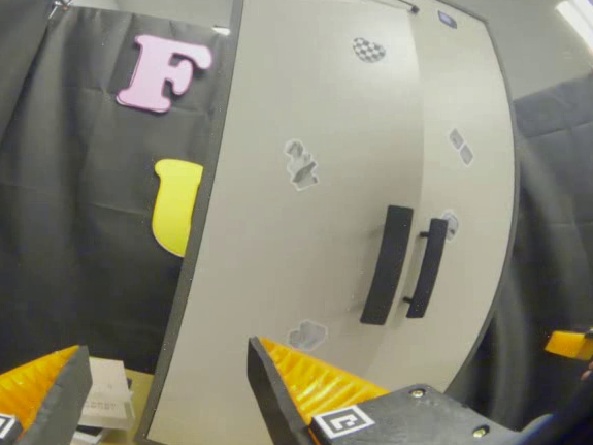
(1) How far is the spot at pixel x=48, y=104 from me, looking through this camera? Answer in centimeters. Round it.
Solution: 68
(2) Report the depth value at the spot at pixel x=96, y=222. Answer in centimeters. Round it.
Solution: 78
(3) Let me know the depth of the spot at pixel x=163, y=257. Answer in centimeters. Round it.
Solution: 86
(4) So how far away from us is the spot at pixel x=11, y=216 in this picture? Answer in centimeters. Round it.
Solution: 63
(5) Checking: how far is the spot at pixel x=33, y=223 from my camera right now? Answer in centimeters. Round it.
Solution: 68
(6) Guess how far the spot at pixel x=61, y=285 is from the lens. Answer in centimeters. Round it.
Solution: 73
(7) Compute the depth of the spot at pixel x=67, y=230 in camera coordinates. Answer in centimeters. Round it.
Solution: 74
